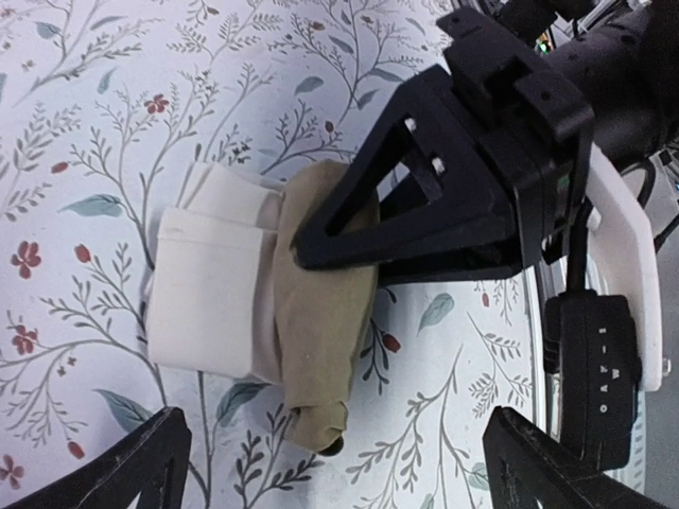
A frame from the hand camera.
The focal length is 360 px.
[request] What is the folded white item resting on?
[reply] A floral-patterned cloth surface.
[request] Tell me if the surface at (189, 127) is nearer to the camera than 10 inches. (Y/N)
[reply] Y
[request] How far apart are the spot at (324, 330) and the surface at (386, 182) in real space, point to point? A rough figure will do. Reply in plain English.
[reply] 4 inches
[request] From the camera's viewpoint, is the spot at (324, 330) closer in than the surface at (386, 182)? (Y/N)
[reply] Y
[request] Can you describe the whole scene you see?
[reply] A black robot gripper reaches in from the upper right and touches a folded white and tan cloth item. The item lies on a pale cloth printed with red flowers and grey-green leaves. Dark fingertips show at the bottom left and bottom right, and white and black robot parts and cables are on the right.
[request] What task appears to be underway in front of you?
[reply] A black robot gripper seems to be folding or picking up a piece of cloth.
